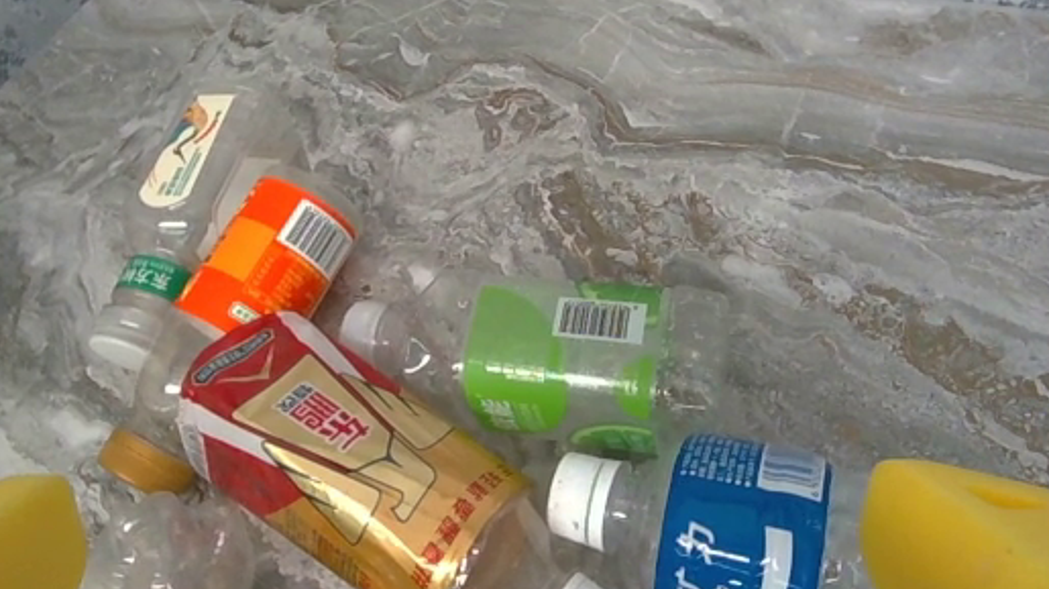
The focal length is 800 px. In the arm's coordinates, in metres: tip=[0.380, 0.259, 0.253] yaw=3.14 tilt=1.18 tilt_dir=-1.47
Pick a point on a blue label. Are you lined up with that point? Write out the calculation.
Blue label: pixel (726, 543)
Where the gripper would land, going straight down: below the picture
Offset right in the picture ~ 0.035 m
Offset up in the picture ~ 0.044 m
Picture right, in the arm's axes = (cos(yaw), sin(yaw)) = (cos(3.14), sin(3.14)) = (-1.000, 0.002)
Picture up, in the arm's axes = (-sin(yaw), cos(yaw)) = (-0.002, -1.000)
Move = offset right * picture right + offset up * picture up = 0.035 * (-1.000, 0.002) + 0.044 * (-0.002, -1.000) = (-0.035, -0.044) m
Target = tip + move = (0.380, 0.259) + (-0.035, -0.044) = (0.345, 0.215) m
Length of the move = sqrt((-0.035)**2 + (-0.044)**2) = 0.056 m
Lined up (within 0.02 m)? 0.056 >= 0.02, so no
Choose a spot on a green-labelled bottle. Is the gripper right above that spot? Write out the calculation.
Green-labelled bottle: pixel (561, 363)
Where the gripper would land, going straight down: below the picture
Offset right in the picture ~ -0.009 m
Offset up in the picture ~ 0.115 m
Picture right, in the arm's axes = (cos(yaw), sin(yaw)) = (cos(3.14), sin(3.14)) = (-1.000, 0.002)
Picture up, in the arm's axes = (-sin(yaw), cos(yaw)) = (-0.002, -1.000)
Move = offset right * picture right + offset up * picture up = -0.009 * (-1.000, 0.002) + 0.115 * (-0.002, -1.000) = (0.009, -0.115) m
Target = tip + move = (0.380, 0.259) + (0.009, -0.115) = (0.389, 0.144) m
Length of the move = sqrt(0.009**2 + (-0.115)**2) = 0.115 m
Lined up (within 0.02 m)? 0.115 >= 0.02, so no
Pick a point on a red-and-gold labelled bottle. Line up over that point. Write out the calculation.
Red-and-gold labelled bottle: pixel (349, 469)
Where the gripper would land, going straight down: below the picture
Offset right in the picture ~ -0.085 m
Offset up in the picture ~ 0.079 m
Picture right, in the arm's axes = (cos(yaw), sin(yaw)) = (cos(3.14), sin(3.14)) = (-1.000, 0.002)
Picture up, in the arm's axes = (-sin(yaw), cos(yaw)) = (-0.002, -1.000)
Move = offset right * picture right + offset up * picture up = -0.085 * (-1.000, 0.002) + 0.079 * (-0.002, -1.000) = (0.085, -0.079) m
Target = tip + move = (0.380, 0.259) + (0.085, -0.079) = (0.465, 0.180) m
Length of the move = sqrt(0.085**2 + (-0.079)**2) = 0.116 m
Lined up already (within 0.02 m)? 0.116 >= 0.02, so no
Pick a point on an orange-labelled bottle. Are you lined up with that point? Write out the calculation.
Orange-labelled bottle: pixel (265, 255)
Where the gripper would land, going straight down: below the picture
Offset right in the picture ~ -0.137 m
Offset up in the picture ~ 0.190 m
Picture right, in the arm's axes = (cos(yaw), sin(yaw)) = (cos(3.14), sin(3.14)) = (-1.000, 0.002)
Picture up, in the arm's axes = (-sin(yaw), cos(yaw)) = (-0.002, -1.000)
Move = offset right * picture right + offset up * picture up = -0.137 * (-1.000, 0.002) + 0.190 * (-0.002, -1.000) = (0.137, -0.190) m
Target = tip + move = (0.380, 0.259) + (0.137, -0.190) = (0.517, 0.069) m
Length of the move = sqrt(0.137**2 + (-0.190)**2) = 0.234 m
Lined up (within 0.02 m)? 0.234 >= 0.02, so no
